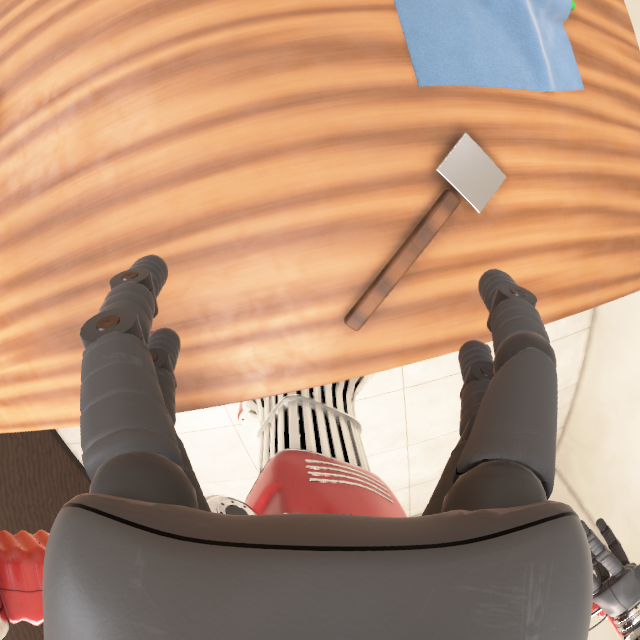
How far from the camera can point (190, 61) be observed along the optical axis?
0.734ft

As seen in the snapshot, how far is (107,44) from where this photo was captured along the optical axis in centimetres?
19.7

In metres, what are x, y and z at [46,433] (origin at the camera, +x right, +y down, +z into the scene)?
(-1.538, 0.638, 1.282)

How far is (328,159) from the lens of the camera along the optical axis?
0.280 m

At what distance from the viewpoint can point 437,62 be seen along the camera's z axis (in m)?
0.240

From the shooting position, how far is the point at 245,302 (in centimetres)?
33.2

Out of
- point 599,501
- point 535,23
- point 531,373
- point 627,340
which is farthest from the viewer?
point 599,501

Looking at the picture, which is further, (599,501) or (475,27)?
(599,501)

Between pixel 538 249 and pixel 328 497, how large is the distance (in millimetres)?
499

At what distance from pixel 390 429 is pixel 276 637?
1613mm

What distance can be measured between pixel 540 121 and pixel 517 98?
0.136 feet

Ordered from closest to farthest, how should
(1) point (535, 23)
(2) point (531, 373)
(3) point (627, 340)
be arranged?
(2) point (531, 373), (1) point (535, 23), (3) point (627, 340)

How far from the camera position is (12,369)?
1.105ft

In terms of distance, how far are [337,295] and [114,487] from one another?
1.016 ft

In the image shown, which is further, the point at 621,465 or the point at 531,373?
the point at 621,465

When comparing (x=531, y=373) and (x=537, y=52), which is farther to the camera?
(x=537, y=52)

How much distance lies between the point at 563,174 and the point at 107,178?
0.525m

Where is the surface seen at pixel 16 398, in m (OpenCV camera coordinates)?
(-0.505, 0.131, 0.359)

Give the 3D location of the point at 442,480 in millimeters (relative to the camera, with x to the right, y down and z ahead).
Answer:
(37, 48, 84)

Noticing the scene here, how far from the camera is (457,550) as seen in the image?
1.09 inches

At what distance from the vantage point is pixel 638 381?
1.047 m

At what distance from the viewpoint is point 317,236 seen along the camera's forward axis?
311 millimetres

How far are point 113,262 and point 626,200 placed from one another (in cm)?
70.1
